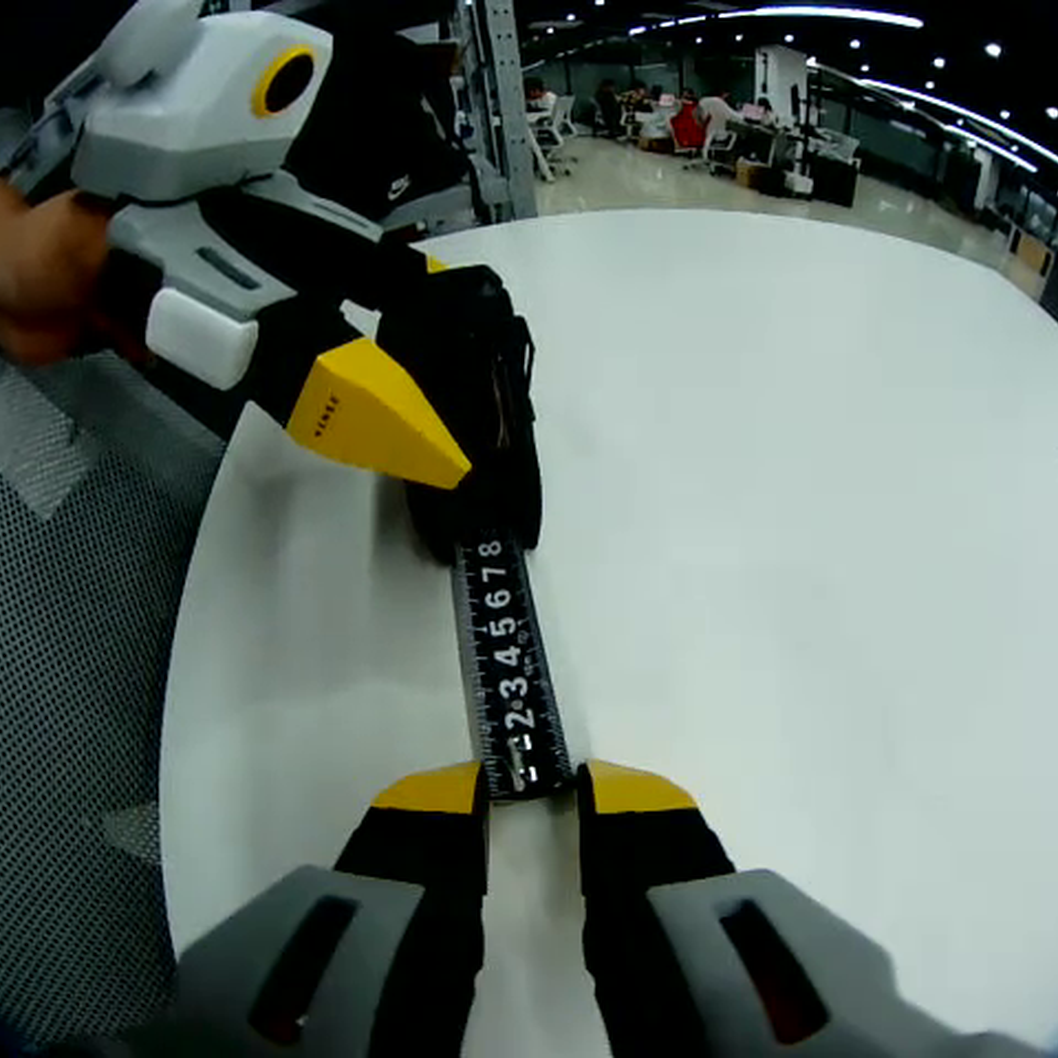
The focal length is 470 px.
- what is distance of the tape measure to the camera
Use cm. A rough figure will do.
- approximately 12cm
